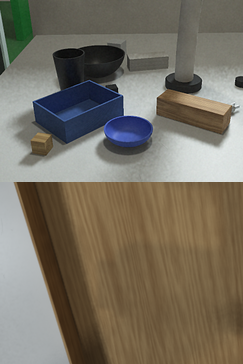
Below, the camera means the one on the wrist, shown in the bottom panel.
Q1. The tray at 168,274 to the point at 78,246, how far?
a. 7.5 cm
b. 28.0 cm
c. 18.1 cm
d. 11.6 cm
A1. a

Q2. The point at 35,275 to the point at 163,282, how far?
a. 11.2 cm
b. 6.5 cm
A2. a

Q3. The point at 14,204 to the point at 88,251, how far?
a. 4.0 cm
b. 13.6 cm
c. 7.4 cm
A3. c

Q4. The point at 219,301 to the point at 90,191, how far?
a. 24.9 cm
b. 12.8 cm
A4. b

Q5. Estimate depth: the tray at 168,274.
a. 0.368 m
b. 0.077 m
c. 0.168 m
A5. c

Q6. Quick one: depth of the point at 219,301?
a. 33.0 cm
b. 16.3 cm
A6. b

